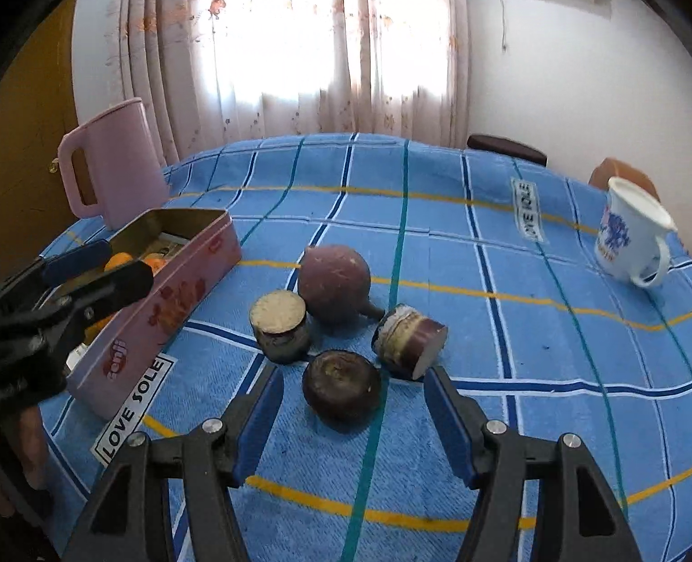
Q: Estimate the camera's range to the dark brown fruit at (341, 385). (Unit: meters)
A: 0.121 m
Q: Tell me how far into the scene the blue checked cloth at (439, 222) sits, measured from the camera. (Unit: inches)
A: 10.7 in
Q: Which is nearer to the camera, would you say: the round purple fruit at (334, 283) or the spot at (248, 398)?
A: the spot at (248, 398)
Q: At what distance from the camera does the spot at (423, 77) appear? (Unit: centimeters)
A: 148.7 cm
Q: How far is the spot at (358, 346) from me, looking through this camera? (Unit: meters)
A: 0.165 m
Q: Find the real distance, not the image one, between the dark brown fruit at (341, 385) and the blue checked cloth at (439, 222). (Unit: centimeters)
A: 21.1 cm
